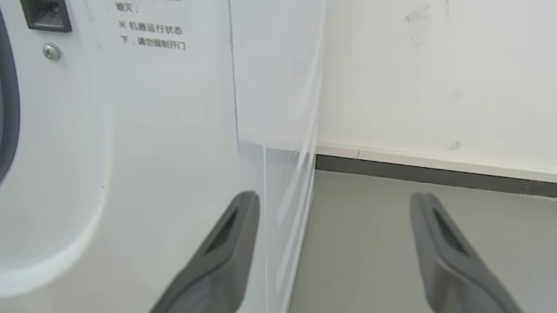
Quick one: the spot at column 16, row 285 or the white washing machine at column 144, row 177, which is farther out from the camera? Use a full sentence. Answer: From the camera's viewpoint, the farther of the white washing machine at column 144, row 177 and the spot at column 16, row 285 is the spot at column 16, row 285.
